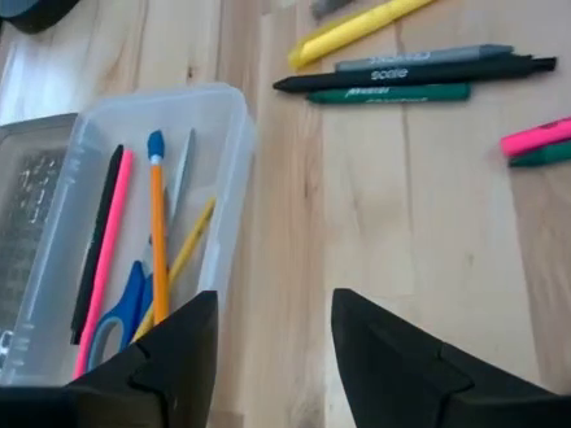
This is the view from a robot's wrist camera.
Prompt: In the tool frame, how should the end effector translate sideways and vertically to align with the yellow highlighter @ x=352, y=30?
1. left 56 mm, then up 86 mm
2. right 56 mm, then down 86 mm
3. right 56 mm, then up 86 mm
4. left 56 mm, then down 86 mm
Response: 3. right 56 mm, then up 86 mm

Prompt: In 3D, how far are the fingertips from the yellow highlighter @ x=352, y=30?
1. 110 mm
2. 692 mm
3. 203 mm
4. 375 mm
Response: 3. 203 mm

